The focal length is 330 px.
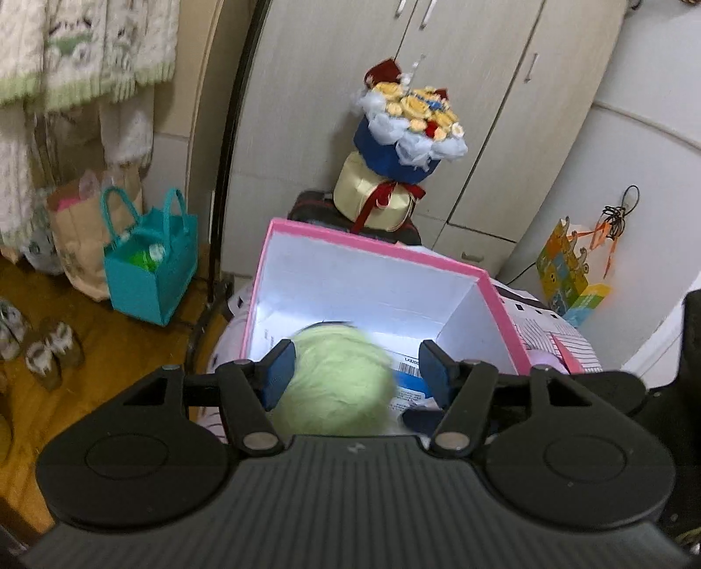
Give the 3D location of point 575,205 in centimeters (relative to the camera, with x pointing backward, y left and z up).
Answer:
(-90.9, -74.7, 22.1)

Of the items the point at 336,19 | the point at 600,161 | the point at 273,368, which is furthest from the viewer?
the point at 600,161

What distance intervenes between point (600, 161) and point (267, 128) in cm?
104.3

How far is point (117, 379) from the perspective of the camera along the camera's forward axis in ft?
2.459

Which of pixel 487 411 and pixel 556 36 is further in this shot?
pixel 556 36

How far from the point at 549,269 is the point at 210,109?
1173 millimetres

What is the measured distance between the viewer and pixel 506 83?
2.517ft

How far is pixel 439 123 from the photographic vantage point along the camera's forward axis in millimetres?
615

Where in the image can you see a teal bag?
[149, 267]

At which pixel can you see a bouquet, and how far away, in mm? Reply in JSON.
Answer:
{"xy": [403, 145], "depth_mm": 599}

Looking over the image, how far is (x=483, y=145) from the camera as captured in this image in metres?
0.894

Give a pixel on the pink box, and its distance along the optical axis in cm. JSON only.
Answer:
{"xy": [373, 245], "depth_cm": 27.3}

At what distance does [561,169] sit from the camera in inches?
39.09

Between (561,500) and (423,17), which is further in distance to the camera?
(423,17)

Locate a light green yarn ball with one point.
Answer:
(338, 385)

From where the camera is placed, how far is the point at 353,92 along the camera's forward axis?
0.766m

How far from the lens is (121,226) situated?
0.758 metres

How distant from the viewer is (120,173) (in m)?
0.744

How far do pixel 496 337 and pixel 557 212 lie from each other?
0.975 metres

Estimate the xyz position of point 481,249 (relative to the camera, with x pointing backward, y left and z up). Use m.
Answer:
(-1.154, -0.472, 0.080)

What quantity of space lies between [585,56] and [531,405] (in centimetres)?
119.4
